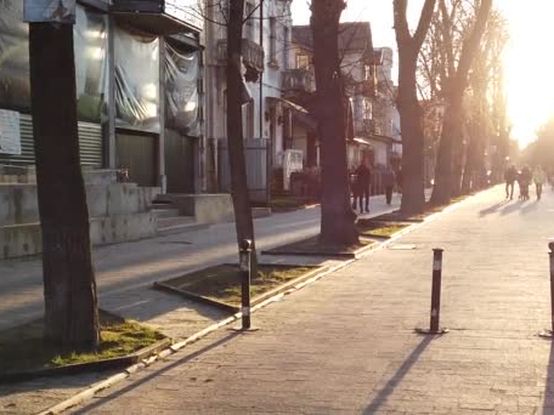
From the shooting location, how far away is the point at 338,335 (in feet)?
30.9

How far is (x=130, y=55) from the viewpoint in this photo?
2676 cm

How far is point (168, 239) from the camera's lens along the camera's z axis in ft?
68.8

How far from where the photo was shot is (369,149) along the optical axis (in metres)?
64.5

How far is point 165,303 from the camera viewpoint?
11405 mm

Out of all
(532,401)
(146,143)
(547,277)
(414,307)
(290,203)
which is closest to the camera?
(532,401)

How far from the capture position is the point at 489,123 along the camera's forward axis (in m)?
62.5

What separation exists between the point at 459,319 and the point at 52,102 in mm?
4863

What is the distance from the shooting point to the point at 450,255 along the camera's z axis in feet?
58.0

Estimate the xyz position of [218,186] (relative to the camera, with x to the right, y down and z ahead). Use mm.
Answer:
(-2121, -765, 34529)

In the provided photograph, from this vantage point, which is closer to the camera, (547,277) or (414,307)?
(414,307)

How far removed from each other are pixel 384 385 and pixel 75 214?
3.00 m

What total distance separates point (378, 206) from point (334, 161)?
846 inches

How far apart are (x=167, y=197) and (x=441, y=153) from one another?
629 inches

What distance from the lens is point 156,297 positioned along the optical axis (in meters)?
11.9

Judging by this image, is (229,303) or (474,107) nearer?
(229,303)

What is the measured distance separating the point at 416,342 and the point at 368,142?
58.7 metres

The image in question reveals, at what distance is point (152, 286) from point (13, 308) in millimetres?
2300

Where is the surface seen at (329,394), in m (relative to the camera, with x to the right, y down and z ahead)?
(0.38, 1.37, 6.98)

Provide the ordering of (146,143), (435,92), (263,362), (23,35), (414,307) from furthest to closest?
(435,92)
(146,143)
(23,35)
(414,307)
(263,362)

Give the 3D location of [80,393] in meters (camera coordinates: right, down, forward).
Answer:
(-1.43, 1.36, 6.97)

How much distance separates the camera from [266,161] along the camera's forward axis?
106 feet
